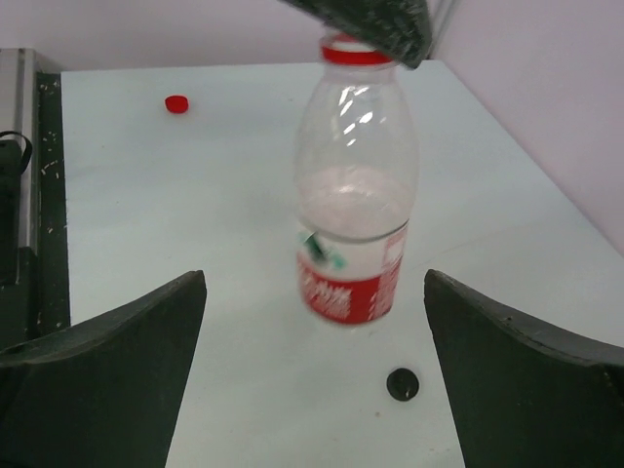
<question>Give the pixel coordinates of a red cap. Format: JSON</question>
<answer>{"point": [176, 103]}</answer>
<question>The point at (x=244, y=454) is how far from the camera, in cm? Format: JSON</question>
<answer>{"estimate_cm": 31.8}</answer>
<question>Where along the depth axis is the point at (x=599, y=30), counting from the camera, in cm? Format: JSON</question>
<answer>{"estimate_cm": 52.6}</answer>
<question>Point to the bottle. Format: JSON</question>
<answer>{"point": [314, 283]}</answer>
